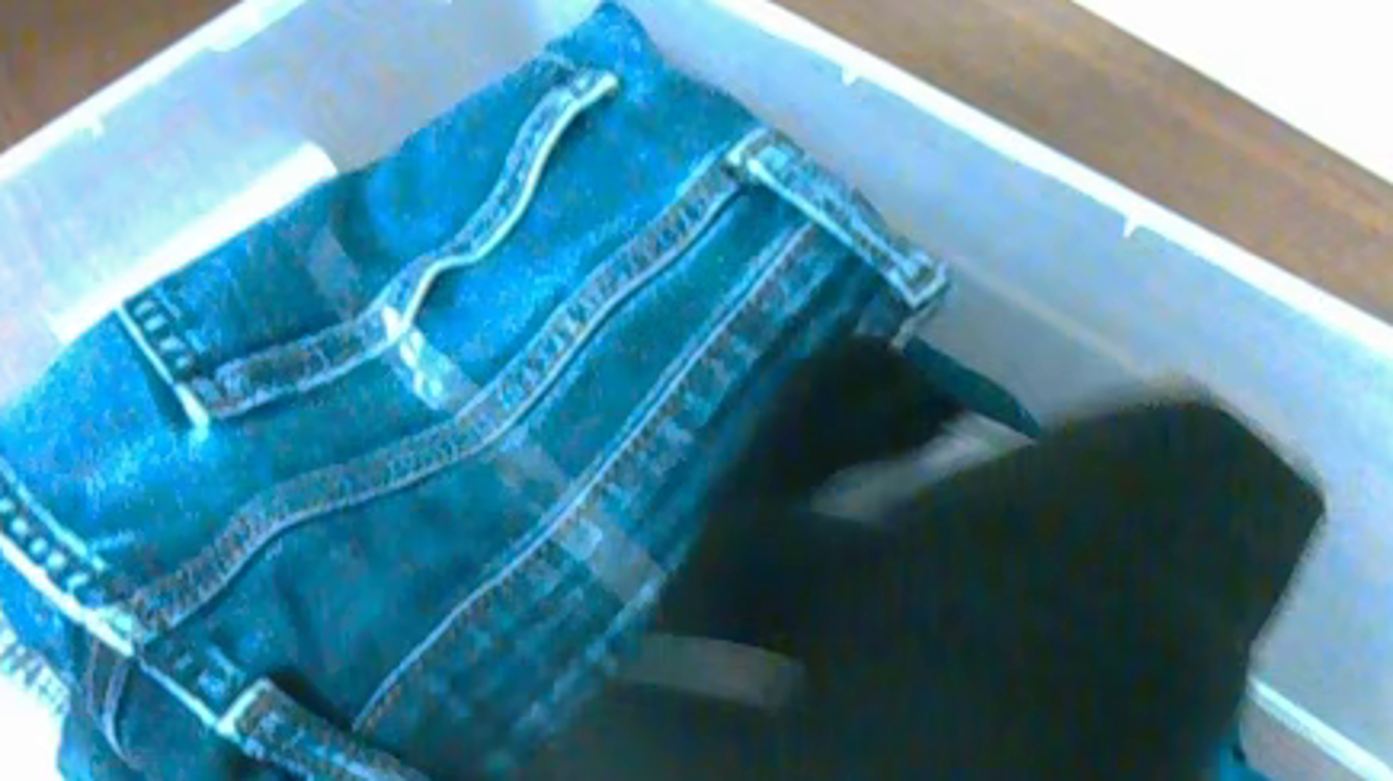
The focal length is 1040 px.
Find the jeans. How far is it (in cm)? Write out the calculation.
Location: (321, 510)
Opposite edges: (69, 775), (721, 97)
Span in the image = √((721 - 69)² + (775 - 97)²) = 941 px
Actual span ≈ 22.5 cm
Distance from the camera = focal length · actual span / span in the image = 1040 · 22.5 / 941 = 24.9 cm
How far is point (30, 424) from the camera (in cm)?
24.6
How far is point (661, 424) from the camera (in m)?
0.253
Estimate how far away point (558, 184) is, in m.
0.273
